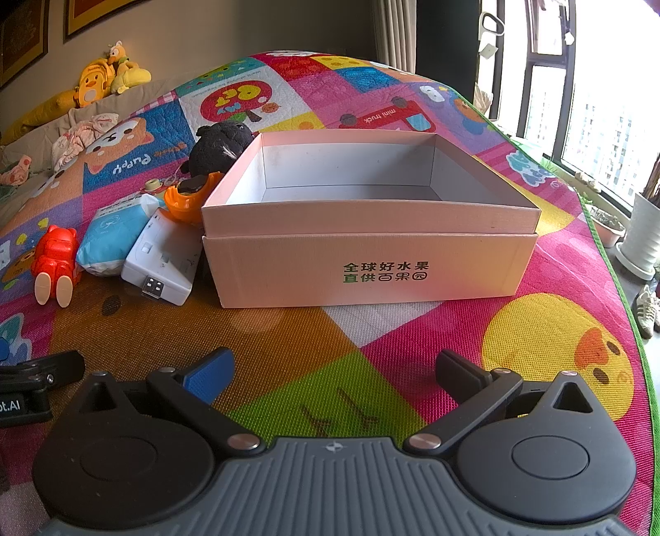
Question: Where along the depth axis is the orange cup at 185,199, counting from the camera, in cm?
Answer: 21.1 cm.

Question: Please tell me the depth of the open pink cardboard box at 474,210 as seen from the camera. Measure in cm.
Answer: 15.4 cm.

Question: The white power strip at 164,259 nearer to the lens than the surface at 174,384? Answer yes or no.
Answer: No.

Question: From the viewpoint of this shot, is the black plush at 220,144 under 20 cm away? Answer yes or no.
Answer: No.

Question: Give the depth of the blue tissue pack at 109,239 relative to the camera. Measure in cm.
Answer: 18.5 cm.

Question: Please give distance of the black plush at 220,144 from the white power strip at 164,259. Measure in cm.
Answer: 17.5 cm.

